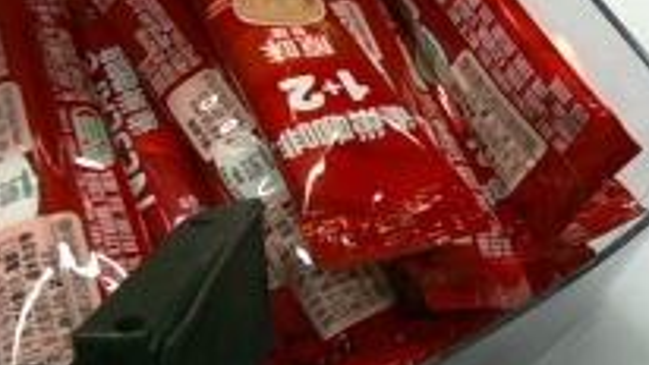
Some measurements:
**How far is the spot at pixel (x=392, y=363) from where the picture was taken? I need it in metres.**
Approximately 0.100 metres.

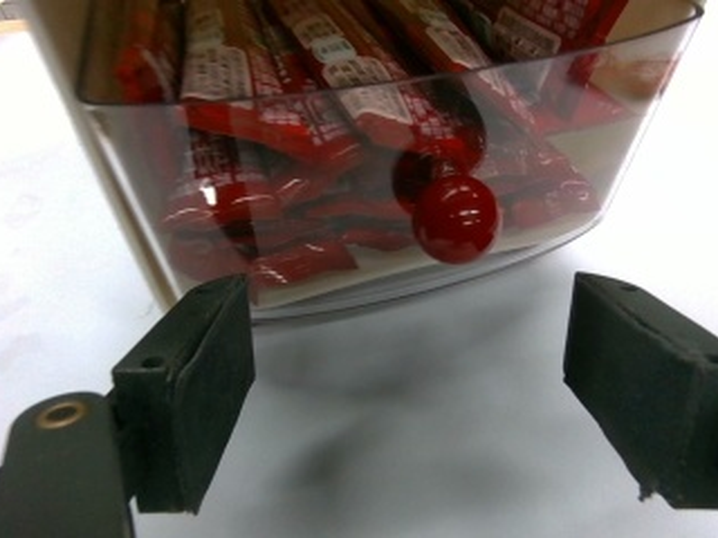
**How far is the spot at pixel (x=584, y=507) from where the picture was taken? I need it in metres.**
Approximately 0.111 metres.

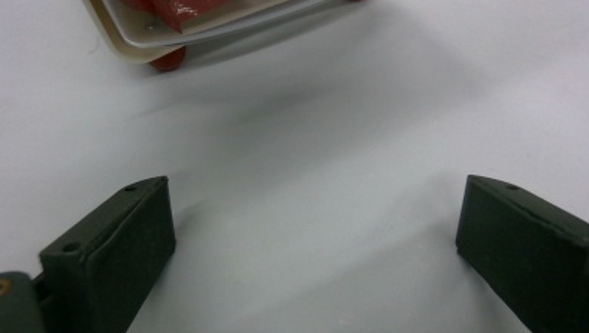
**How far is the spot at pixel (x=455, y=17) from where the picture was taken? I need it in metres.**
Approximately 0.150 metres.

